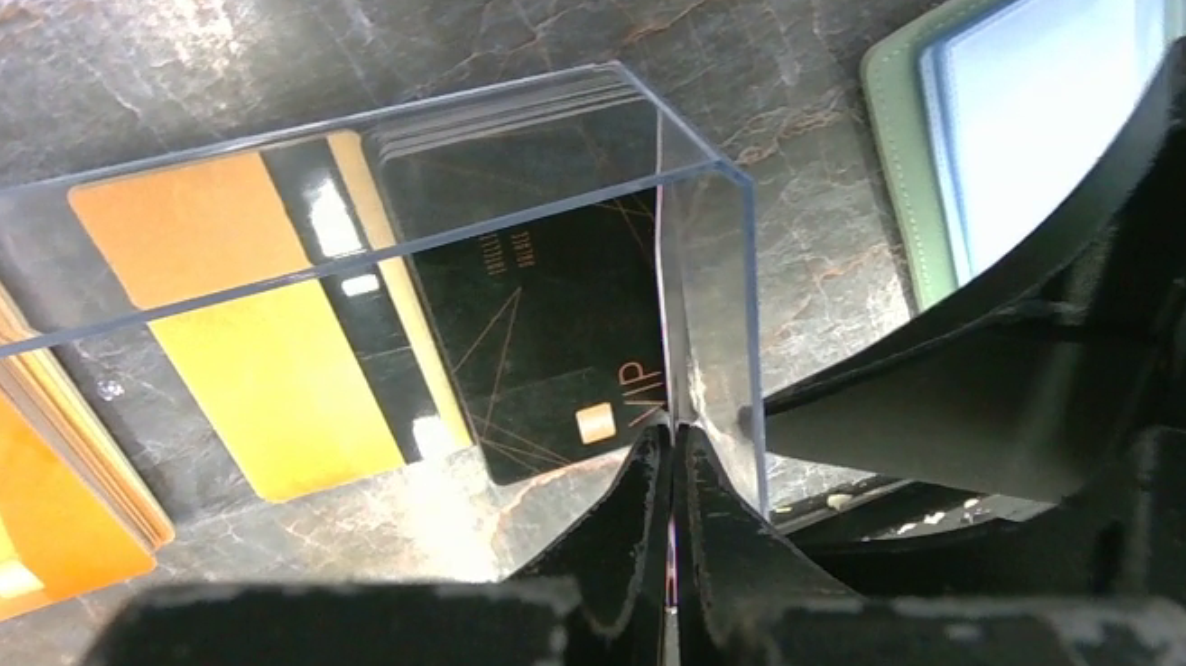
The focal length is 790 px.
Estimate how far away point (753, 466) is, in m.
0.17
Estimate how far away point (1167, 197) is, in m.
0.10
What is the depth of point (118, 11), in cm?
13.5
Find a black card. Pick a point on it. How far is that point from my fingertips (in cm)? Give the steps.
Where the fingertips would meet: pixel (673, 444), depth ≈ 14.9 cm
Black card: pixel (540, 298), depth ≈ 16.9 cm
Ahead = object depth - fingertip depth = 16.9 - 14.9 = 2.0 cm
Right of the fingertips ≈ -2.9 cm
Down from the fingertips ≈ -2.9 cm
Distance = √(ahead² + right² + down²) = √(2.0² + (-2.9)² + (-2.9)²) = 4.6 cm
